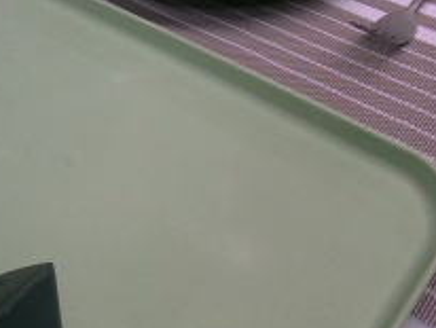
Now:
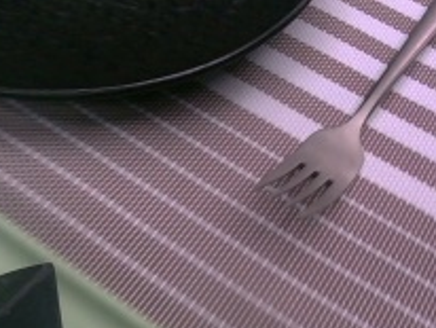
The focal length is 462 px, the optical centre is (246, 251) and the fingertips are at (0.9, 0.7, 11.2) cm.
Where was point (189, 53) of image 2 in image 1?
out of view
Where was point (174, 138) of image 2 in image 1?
[291, 21]
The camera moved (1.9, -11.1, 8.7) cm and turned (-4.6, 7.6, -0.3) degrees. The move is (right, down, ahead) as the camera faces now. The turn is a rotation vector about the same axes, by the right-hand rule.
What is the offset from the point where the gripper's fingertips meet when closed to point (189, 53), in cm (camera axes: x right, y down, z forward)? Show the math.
Match in image 1: out of view, so can't triangulate
Depth by eye ~ 16.3 cm
Right of the camera = (x - centre x) * depth / focal length = (189 - 246) * 16.3 / 462 = -2.0 cm
Down from the camera = (y - centre y) * depth / focal length = (53 - 251) * 16.3 / 462 = -7.0 cm
Offset = (right, down, depth) - fingertips = (-2.0, -7.0, 16.3) - (0.9, 0.7, 11.2) = (-2.9, -7.7, 5.1) cm
Would closing now pinch that exact spot? no
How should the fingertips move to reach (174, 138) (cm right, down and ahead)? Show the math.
Match in image 1: (291, 21)
Lens distortion: small
Corrected for the turn = (291, 21) rotated by (4.6, -7.6, 0.3) degrees = (232, -26)
Parallax in y = -26 - 138 = -164 px
Pixels from centre = -26 - 251 = -277 px
Depth = (focal length * move down - pixels from centre * move ahead) / parallax = (462 * (-11.1) - (-277) * 8.7) / (-164) = (-5128.2 - (-2409.9)) / (-164) = -2718.3 / (-164) = 16.6 cm
Right of the camera = (x - centre x) * depth / focal length = (174 - 246) * 16.6 / 462 = -2.6 cm
Down from the camera = (y - centre y) * depth / focal length = (138 - 251) * 16.6 / 462 = -4.1 cm
Offset = (right, down, depth) - fingertips = (-2.6, -4.1, 16.6) - (0.9, 0.7, 11.2) = (-3.5, -4.8, 5.4) cm
Would closing now pinch that exact spot? no
